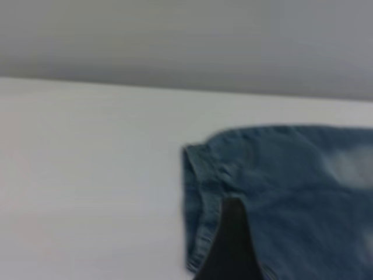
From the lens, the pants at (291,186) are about 22 in away.
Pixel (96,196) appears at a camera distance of 21 in.
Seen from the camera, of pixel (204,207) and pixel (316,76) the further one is pixel (316,76).
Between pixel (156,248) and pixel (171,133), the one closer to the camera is pixel (156,248).
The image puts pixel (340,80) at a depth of 30 in.
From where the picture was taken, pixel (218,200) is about 21 in away.
